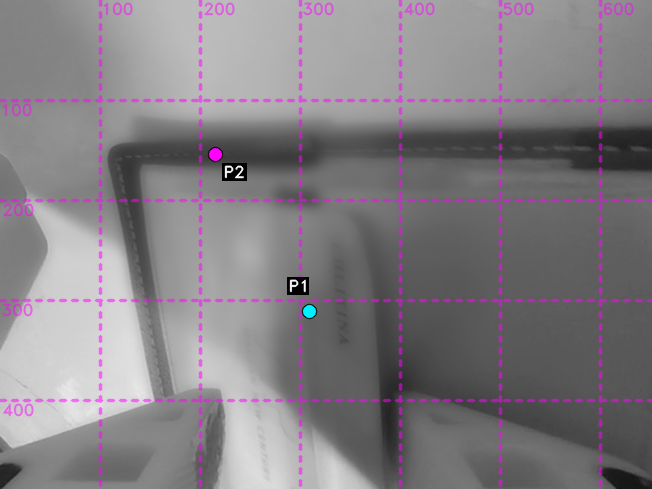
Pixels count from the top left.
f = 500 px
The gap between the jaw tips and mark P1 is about 1.9 centimeters.
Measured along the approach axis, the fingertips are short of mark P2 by 3.5 centimeters.
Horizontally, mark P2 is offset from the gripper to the left.
